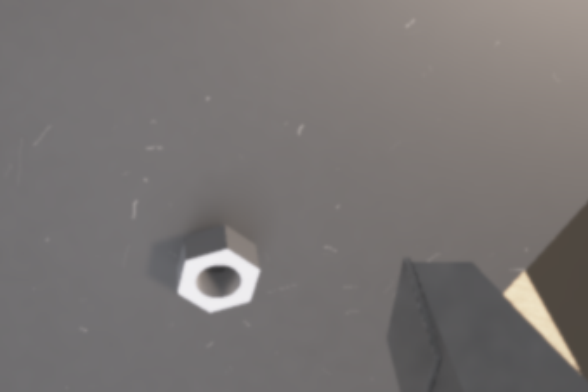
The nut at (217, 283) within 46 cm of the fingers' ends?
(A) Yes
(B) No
A
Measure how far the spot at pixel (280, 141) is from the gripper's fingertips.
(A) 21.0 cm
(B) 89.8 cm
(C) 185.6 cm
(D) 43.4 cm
A
